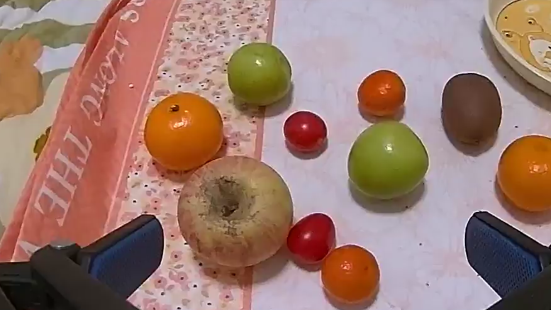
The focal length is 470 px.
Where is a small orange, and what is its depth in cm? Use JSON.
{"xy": [536, 167], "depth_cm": 30.5}
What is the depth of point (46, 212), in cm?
28.0
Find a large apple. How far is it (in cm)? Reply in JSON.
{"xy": [386, 164], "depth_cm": 31.3}
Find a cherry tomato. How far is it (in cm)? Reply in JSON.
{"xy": [313, 235], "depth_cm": 29.6}
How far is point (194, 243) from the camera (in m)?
0.271
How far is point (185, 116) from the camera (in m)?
0.335
